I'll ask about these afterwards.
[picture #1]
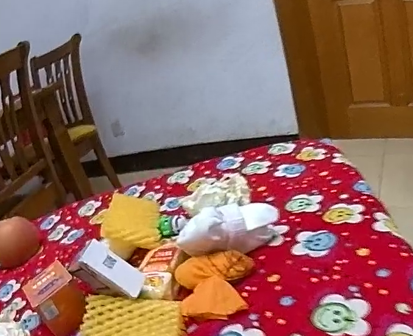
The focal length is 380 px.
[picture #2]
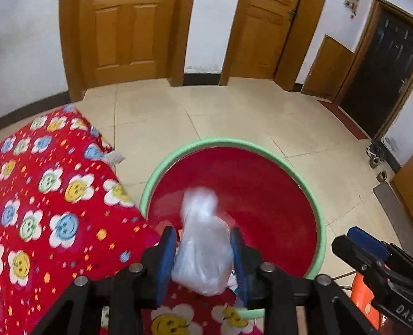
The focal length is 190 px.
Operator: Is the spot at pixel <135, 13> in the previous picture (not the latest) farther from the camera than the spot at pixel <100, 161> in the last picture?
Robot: yes
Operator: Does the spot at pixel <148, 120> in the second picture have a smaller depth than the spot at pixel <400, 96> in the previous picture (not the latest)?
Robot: yes
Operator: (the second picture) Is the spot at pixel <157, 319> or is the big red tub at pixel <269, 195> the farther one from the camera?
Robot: the big red tub at pixel <269, 195>
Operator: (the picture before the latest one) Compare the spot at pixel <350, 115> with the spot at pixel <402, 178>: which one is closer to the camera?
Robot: the spot at pixel <402, 178>
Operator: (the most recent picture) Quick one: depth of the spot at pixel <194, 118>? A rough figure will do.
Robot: roughly 4 ft
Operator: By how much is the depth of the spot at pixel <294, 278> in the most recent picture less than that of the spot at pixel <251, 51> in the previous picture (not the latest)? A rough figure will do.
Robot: 5 ft
